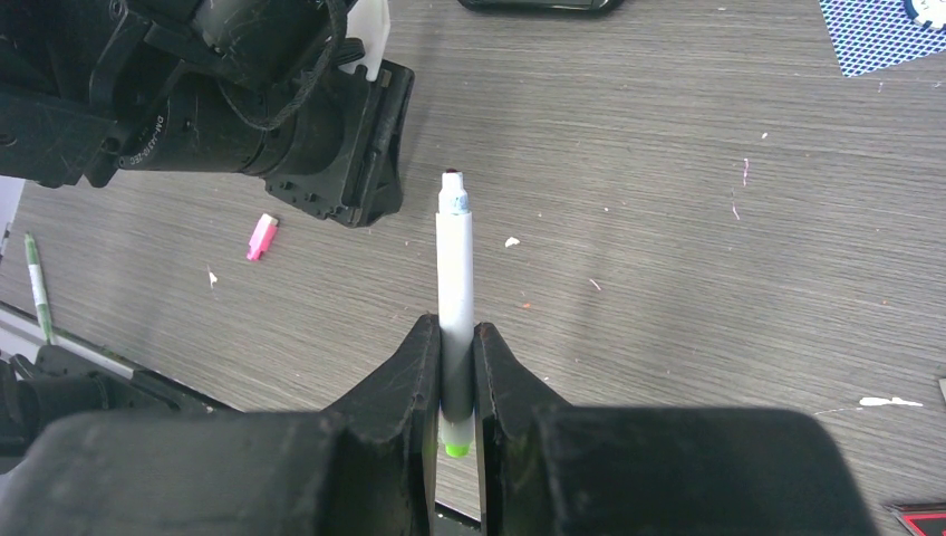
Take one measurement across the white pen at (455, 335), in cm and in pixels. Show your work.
Real size ~ 7.6 cm
Edge pixels: (453, 170), (458, 457)
Apparent size = sqrt((458 - 453)**2 + (457 - 170)**2) = 287 px
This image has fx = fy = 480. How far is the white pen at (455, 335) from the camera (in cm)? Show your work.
Depth = focal length * real size / apparent size = 480 * 7.6 / 287 = 12.7 cm
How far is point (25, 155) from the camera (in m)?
0.152
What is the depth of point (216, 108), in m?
0.194
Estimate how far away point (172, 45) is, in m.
0.160
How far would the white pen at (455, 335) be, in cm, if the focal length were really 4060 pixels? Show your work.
Depth = focal length * real size / apparent size = 4060 * 7.6 / 287 = 107.5 cm
